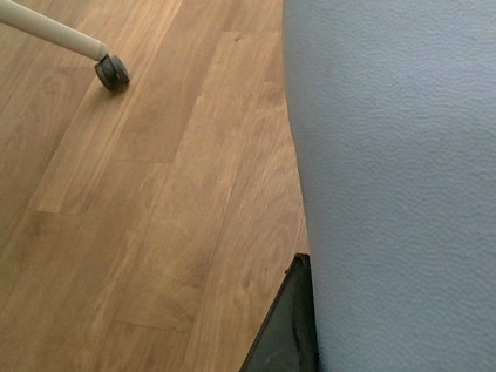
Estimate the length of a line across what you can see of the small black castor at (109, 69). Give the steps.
Actual size ≈ 5.4 cm
Opposite edges: (103, 57), (119, 86)
Size in the image = √((119 - 103)² + (86 - 57)²) = 33 px
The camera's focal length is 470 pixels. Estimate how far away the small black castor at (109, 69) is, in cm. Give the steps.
Depth = focal length × actual size / size in the image = 470 × 5.4 / 33 = 76.9 cm
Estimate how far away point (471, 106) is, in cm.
6.1
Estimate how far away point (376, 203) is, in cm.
6.4
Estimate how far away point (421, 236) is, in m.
0.062
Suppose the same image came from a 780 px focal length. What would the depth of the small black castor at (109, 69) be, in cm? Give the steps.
Depth = focal length × actual size / size in the image = 780 × 5.4 / 33 = 127.6 cm
